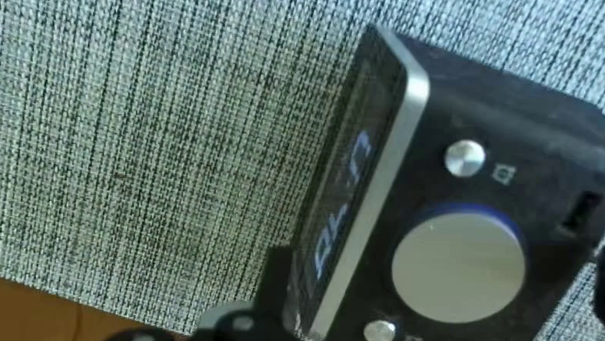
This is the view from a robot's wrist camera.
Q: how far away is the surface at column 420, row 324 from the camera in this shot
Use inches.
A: 6.6
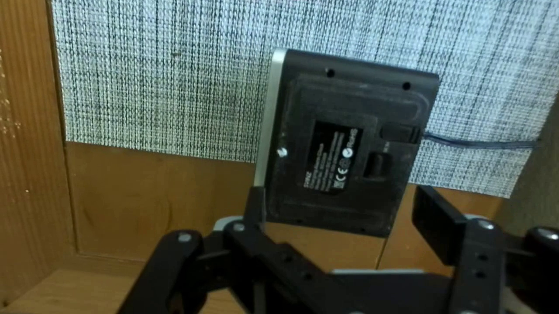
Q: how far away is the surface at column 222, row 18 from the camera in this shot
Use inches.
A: 7.8
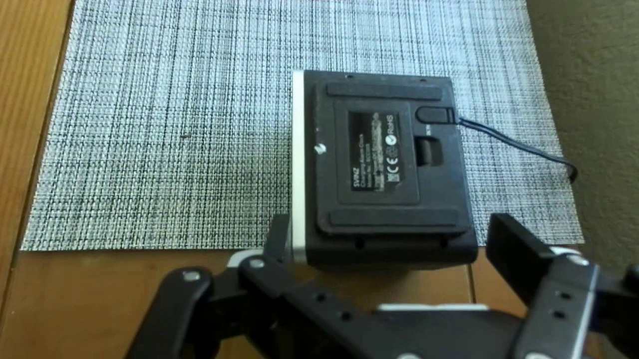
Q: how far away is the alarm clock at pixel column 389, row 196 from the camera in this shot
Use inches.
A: 6.3
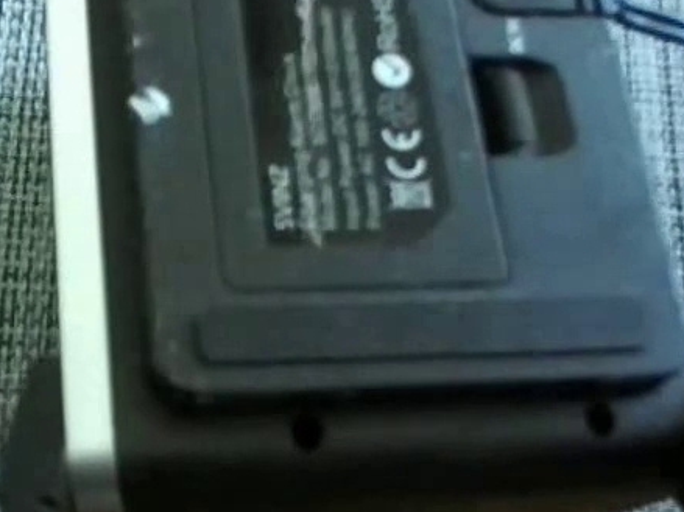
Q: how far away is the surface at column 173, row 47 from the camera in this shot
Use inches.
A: 6.0
